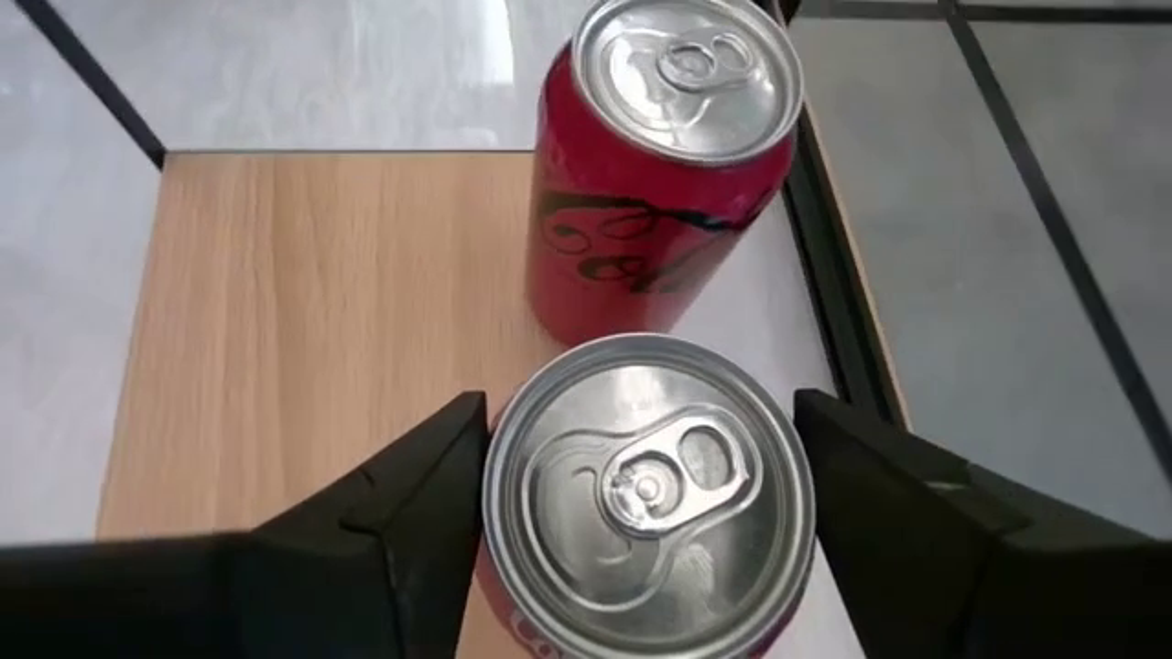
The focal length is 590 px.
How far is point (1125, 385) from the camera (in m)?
1.224
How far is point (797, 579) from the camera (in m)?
0.094
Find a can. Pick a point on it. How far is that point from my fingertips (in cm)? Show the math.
Where the fingertips would meet: pixel (641, 430), depth ≈ 10.9 cm
Can: pixel (669, 107), depth ≈ 13.3 cm
Forward = object depth − fingertip depth = 13.3 − 10.9 = 2.4 cm
Right of the fingertips ≈ 0.9 cm
Down from the fingertips ≈ -6.9 cm
Distance = √(forward² + right² + down²) = √(2.4² + 0.9² + (-6.9)²) = 7.4 cm
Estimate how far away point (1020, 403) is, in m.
1.169
